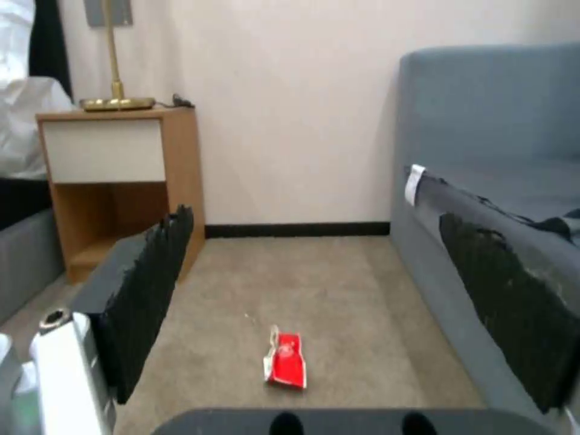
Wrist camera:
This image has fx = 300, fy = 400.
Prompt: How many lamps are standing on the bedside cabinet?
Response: There is one lamp on the cabinet.

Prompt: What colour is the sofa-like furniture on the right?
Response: It is a greyish blue.

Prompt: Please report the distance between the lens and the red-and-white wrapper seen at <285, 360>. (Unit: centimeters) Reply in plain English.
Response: Maybe 67.1 cm.

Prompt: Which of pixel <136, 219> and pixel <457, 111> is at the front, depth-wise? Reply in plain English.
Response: It's pixel <457, 111>.

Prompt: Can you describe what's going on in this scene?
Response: A gripper with two dark fingers is facing a carpeted room with a pale wall and a dark baseboard. A small, crumpled red and white packet lies on the floor between the fingers. A wooden cabinet with a brass-coloured lamp base stands on the left, and upholstered furniture with a dark strap lying on it is on the right.

